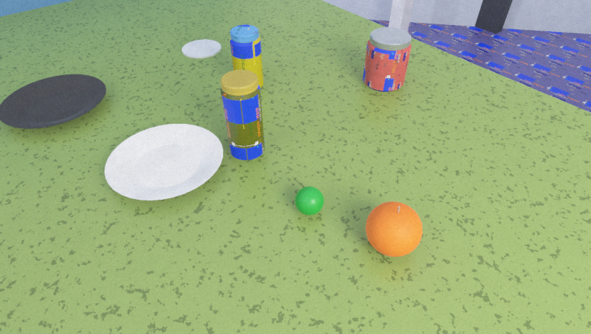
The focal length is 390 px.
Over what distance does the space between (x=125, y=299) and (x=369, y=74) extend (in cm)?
61.6

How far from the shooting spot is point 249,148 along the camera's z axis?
0.649 m

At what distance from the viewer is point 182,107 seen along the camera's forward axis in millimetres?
794

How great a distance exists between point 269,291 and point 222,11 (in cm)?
94.1

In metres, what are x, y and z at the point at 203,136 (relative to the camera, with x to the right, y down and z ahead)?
(-0.166, -0.055, 0.699)

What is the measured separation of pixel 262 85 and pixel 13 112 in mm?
493

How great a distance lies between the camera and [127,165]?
654 mm

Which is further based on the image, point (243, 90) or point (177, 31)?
point (177, 31)

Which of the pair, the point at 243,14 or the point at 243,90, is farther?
the point at 243,14

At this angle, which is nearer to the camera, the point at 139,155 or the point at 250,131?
the point at 250,131

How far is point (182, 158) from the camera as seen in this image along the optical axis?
671mm

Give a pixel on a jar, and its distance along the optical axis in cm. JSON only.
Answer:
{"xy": [247, 50], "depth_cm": 76.5}

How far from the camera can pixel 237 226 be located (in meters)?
0.567

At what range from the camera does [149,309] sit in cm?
47.4

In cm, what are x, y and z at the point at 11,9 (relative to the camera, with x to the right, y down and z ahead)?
(-84.5, -46.9, 115.6)

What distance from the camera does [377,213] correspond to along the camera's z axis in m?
0.505

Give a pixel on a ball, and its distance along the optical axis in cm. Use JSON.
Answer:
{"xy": [309, 200], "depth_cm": 55.3}

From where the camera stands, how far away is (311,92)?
2.738ft

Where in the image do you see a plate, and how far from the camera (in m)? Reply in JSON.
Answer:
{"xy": [51, 101], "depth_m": 0.806}

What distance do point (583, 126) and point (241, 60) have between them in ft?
2.204
